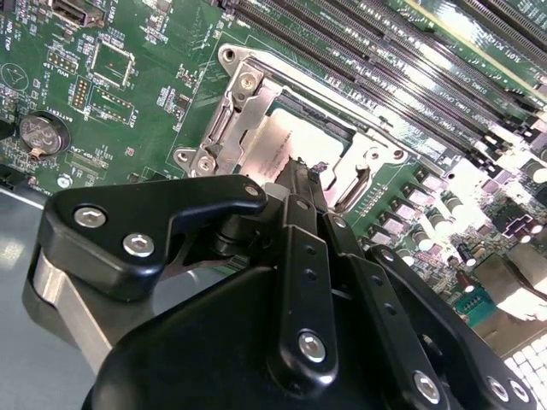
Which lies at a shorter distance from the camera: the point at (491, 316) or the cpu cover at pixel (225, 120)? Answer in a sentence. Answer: Between the cpu cover at pixel (225, 120) and the point at (491, 316), the nearer to the camera turns out to be the cpu cover at pixel (225, 120).
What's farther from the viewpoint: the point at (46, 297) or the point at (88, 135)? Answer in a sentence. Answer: Between the point at (88, 135) and the point at (46, 297), the one that lies farther from the camera is the point at (88, 135).
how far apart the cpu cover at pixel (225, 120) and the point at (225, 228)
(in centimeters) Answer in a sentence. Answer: The distance of the cpu cover at pixel (225, 120) from the point at (225, 228) is about 6.9 centimeters.
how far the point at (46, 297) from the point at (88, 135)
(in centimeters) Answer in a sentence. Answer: The point at (46, 297) and the point at (88, 135) sit about 12.0 centimeters from each other.
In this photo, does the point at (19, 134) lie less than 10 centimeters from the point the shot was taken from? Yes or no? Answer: No.
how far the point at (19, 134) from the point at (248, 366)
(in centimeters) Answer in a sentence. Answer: The segment joining the point at (19, 134) and the point at (248, 366) has a length of 18.1 centimeters.
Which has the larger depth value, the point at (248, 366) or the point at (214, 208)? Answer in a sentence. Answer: Of the point at (248, 366) and the point at (214, 208), the camera is farther from the point at (214, 208).
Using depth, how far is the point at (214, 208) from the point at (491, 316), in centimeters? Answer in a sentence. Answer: The direct distance between the point at (214, 208) and the point at (491, 316) works out to 20.2 centimeters.
